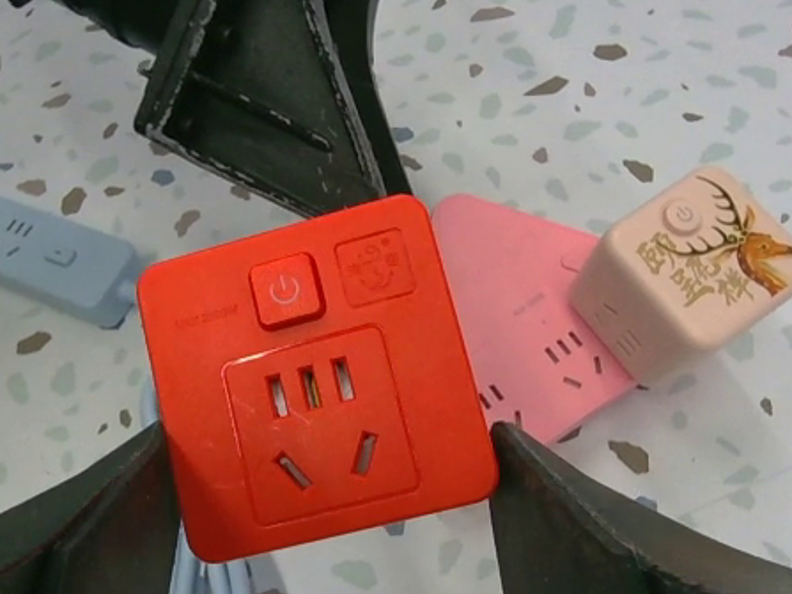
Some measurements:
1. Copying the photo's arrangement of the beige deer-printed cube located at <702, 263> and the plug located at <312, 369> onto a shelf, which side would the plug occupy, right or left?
left
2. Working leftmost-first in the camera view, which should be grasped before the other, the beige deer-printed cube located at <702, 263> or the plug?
the plug
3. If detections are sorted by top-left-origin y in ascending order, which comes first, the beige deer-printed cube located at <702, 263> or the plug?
the beige deer-printed cube
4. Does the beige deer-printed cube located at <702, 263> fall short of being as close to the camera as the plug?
yes
